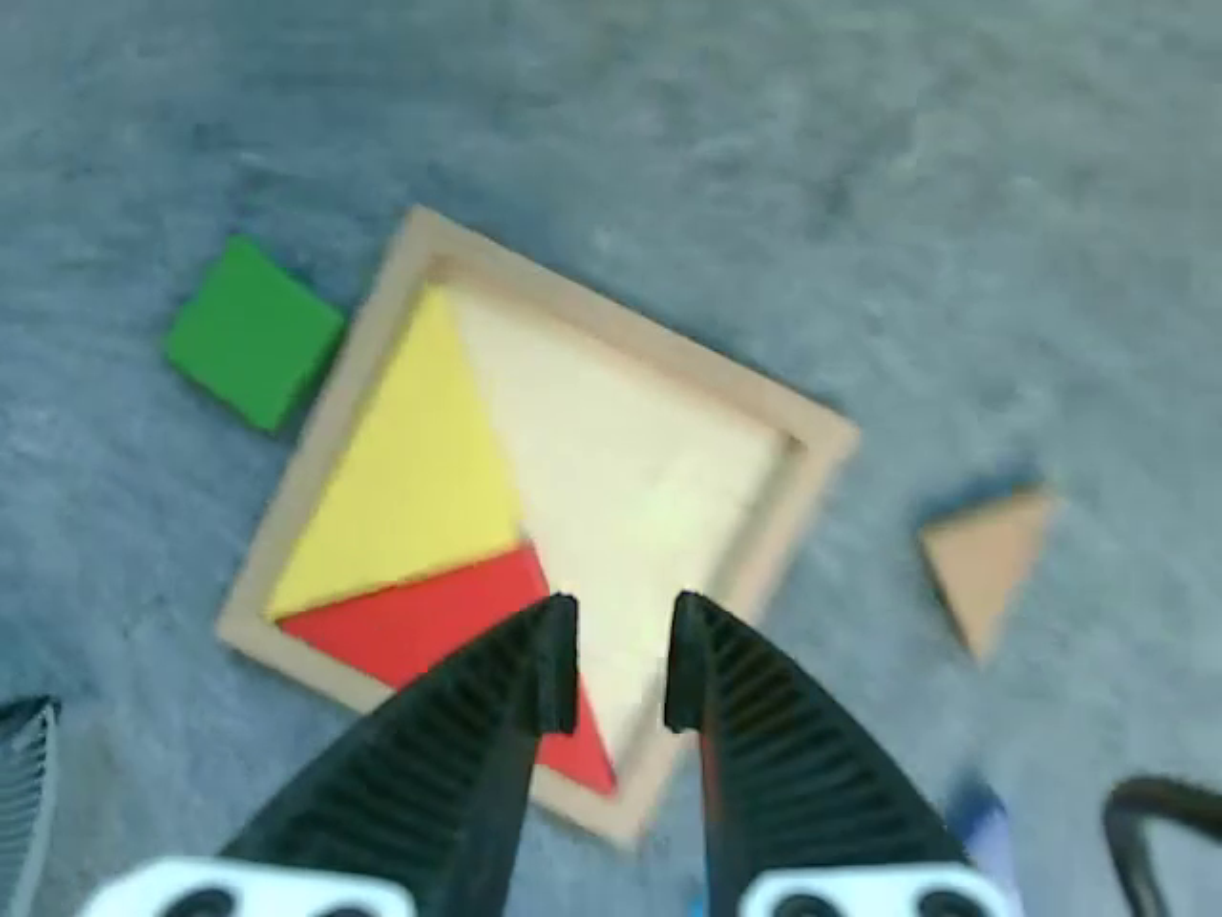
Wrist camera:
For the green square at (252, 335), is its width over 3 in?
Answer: no
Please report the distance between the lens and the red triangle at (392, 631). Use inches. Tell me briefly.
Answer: 8.5 in.
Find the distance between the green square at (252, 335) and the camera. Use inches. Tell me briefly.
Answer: About 8.5 in.
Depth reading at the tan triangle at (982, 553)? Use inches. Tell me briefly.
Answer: About 8.1 in.
